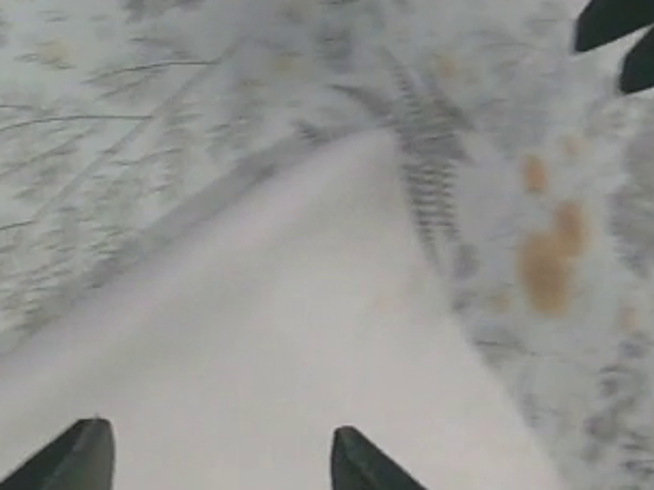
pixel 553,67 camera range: 51.8 cm
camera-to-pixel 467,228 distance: 43.0 cm
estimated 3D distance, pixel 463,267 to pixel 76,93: 20.7 cm
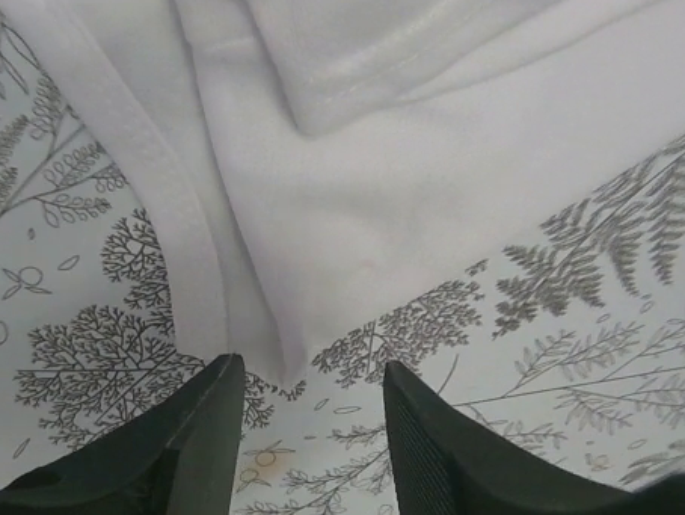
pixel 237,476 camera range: 19.9 cm
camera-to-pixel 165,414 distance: 10.1 cm
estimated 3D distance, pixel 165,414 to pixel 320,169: 8.1 cm
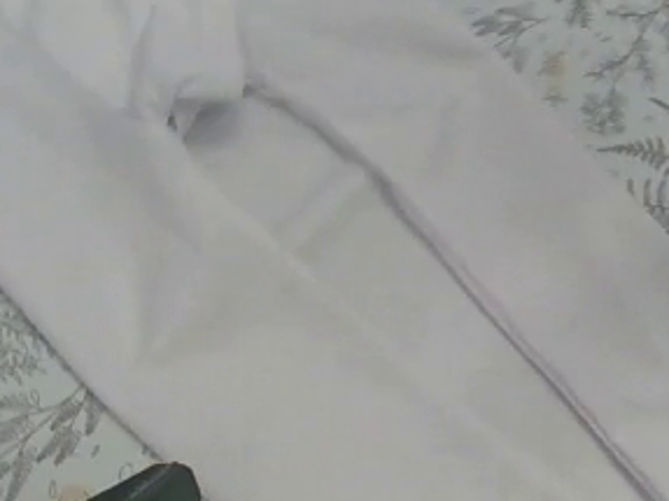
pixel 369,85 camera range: 44.0 cm
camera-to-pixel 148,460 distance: 36.5 cm
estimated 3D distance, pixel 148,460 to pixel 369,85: 19.8 cm
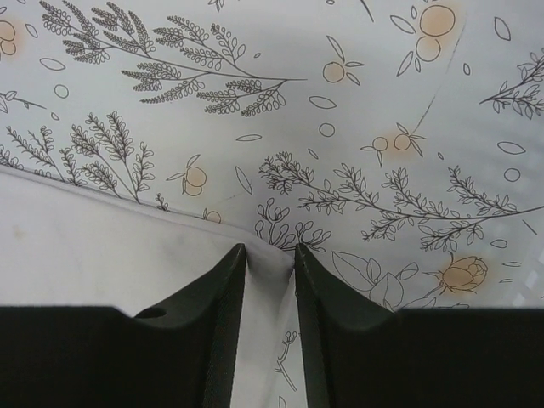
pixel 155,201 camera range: 15.5 cm
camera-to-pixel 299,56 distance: 13.4 cm
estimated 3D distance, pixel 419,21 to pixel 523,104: 5.3 cm
